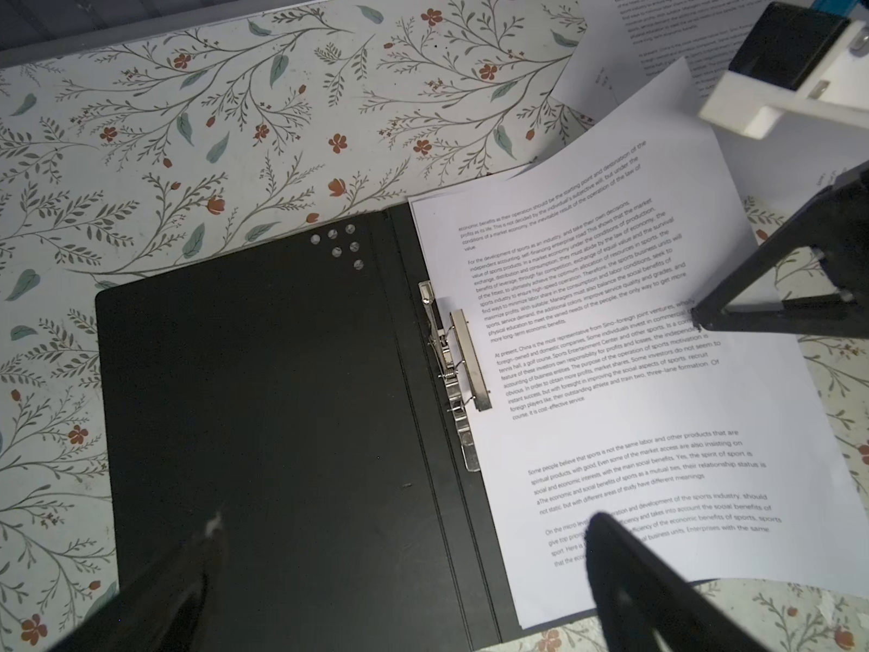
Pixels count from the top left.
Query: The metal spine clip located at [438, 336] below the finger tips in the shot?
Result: no
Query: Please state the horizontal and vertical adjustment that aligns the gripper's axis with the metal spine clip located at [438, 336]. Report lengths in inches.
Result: right: 1.1in, down: 1.7in
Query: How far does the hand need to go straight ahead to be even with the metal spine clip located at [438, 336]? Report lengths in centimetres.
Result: 18.4cm
